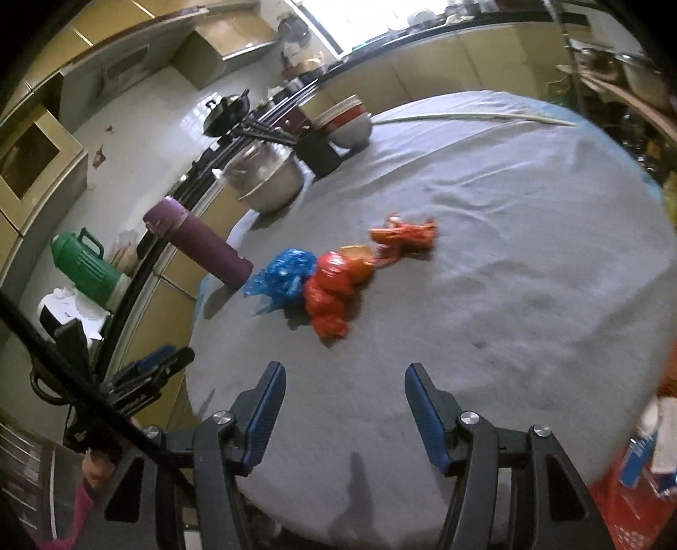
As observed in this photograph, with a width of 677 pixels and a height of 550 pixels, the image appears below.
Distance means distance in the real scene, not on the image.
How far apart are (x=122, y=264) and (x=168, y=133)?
32.21 inches

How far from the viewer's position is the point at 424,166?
0.34 meters

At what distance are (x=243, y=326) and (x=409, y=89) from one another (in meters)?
1.45

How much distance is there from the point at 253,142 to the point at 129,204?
87.9 centimetres

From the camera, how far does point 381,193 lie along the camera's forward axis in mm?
364

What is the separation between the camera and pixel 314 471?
19.4 cm

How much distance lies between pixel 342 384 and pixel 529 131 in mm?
438

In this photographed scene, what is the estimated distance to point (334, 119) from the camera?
1.462 feet

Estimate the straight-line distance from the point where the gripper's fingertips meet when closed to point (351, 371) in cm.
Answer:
11.2

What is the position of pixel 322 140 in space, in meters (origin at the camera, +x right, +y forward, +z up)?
(-0.041, 0.478, 0.327)

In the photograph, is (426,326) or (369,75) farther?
(369,75)

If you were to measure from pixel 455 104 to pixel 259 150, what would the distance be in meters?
0.44

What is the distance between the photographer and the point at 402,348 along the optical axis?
220mm

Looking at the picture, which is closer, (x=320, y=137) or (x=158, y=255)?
(x=320, y=137)

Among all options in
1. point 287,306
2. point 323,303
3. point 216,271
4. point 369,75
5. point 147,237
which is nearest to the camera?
point 323,303

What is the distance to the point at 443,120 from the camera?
40.1cm

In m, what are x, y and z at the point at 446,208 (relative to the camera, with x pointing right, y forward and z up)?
(0.122, 0.276, 0.101)

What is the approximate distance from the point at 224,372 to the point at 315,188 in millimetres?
398

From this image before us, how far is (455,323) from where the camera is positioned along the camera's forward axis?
0.20 metres

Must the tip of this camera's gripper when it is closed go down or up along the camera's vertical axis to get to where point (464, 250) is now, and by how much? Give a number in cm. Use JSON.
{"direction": "up", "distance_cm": 8.1}

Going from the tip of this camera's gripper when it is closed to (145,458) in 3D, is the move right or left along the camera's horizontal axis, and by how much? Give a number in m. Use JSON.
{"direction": "left", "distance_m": 0.066}

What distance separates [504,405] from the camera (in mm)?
146

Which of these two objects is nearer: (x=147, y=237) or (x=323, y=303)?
(x=323, y=303)

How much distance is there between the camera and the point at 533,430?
0.06 metres

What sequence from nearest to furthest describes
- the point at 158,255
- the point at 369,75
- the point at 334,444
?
1. the point at 334,444
2. the point at 158,255
3. the point at 369,75

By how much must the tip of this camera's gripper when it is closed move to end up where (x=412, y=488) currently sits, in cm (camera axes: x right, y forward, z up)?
(5.1, 1.7, -10.5)

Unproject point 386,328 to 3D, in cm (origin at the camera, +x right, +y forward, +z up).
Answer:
(4.2, 24.0, -3.1)
